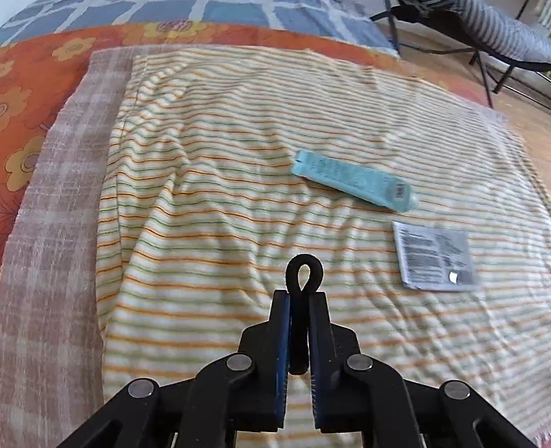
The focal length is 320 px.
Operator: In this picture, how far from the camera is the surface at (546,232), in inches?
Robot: Maybe 11.6 inches.
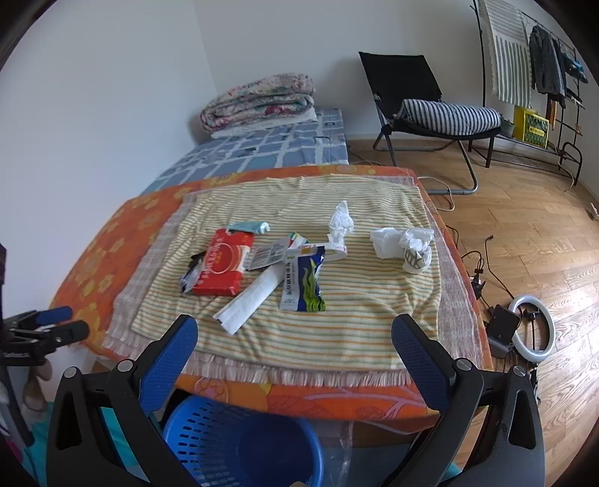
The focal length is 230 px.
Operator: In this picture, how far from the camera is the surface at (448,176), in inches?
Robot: Maybe 43.8 inches.
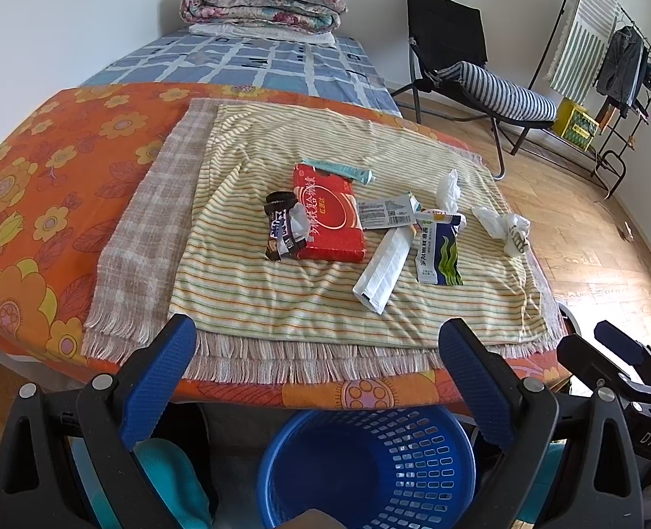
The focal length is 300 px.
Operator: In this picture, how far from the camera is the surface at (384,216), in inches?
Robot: Maybe 15.4 inches.
